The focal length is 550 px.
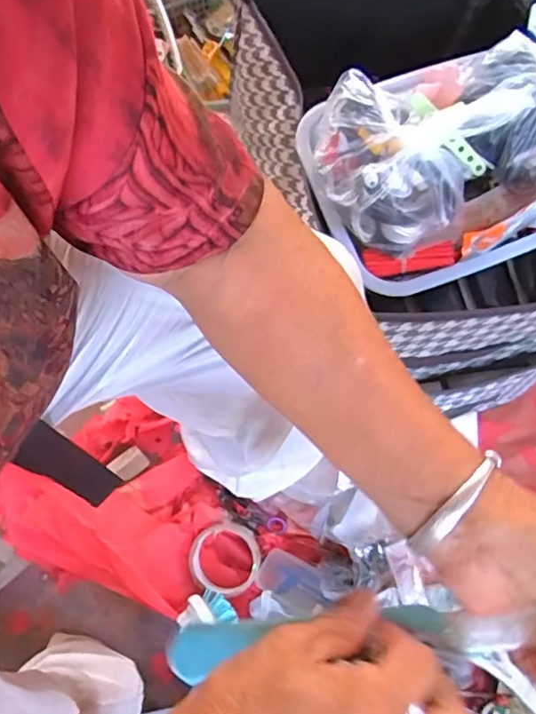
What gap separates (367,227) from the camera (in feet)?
1.659

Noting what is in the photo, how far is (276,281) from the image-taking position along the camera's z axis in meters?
0.276

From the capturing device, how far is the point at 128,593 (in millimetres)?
643

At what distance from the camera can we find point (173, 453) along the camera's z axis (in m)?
0.753

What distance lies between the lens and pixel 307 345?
0.275m

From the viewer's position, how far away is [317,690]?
0.686 ft

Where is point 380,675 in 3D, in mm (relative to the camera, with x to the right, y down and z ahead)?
(45, 129, 218)

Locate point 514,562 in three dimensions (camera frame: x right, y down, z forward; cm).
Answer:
(10.6, 9.1, 24.2)

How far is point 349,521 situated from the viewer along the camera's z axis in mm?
676

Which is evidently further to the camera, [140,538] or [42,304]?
[140,538]

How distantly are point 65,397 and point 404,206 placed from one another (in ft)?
1.055

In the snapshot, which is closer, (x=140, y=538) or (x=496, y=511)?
(x=496, y=511)

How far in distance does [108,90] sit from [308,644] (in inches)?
9.12

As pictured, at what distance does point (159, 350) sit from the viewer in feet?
1.156

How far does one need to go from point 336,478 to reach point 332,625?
455 mm

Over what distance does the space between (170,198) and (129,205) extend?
19 millimetres

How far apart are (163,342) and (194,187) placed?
0.129 metres

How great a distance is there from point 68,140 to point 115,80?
3.1 centimetres

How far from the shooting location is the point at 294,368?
0.280 meters

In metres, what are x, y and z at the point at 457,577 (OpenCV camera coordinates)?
(0.087, 0.104, 0.256)
